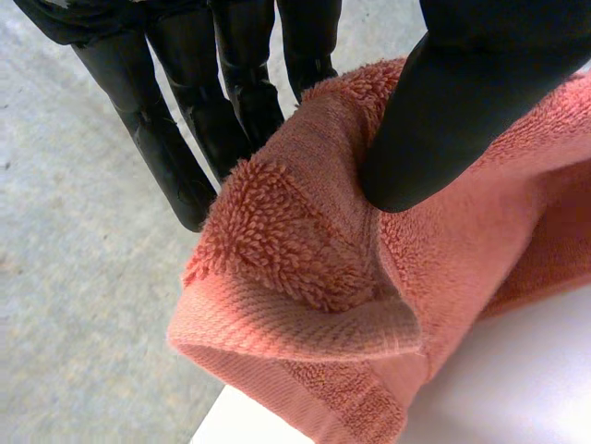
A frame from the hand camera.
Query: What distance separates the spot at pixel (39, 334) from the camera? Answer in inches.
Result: The camera is 21.3 in from the spot at pixel (39, 334).
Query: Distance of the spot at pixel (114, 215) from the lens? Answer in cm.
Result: That's 59.2 cm.
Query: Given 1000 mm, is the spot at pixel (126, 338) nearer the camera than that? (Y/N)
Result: Y.
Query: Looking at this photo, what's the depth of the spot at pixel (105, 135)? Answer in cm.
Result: It's roughly 58.7 cm from the lens.
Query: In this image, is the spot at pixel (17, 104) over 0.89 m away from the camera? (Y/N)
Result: N.
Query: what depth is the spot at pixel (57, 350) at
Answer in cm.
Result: 55.1 cm from the camera.
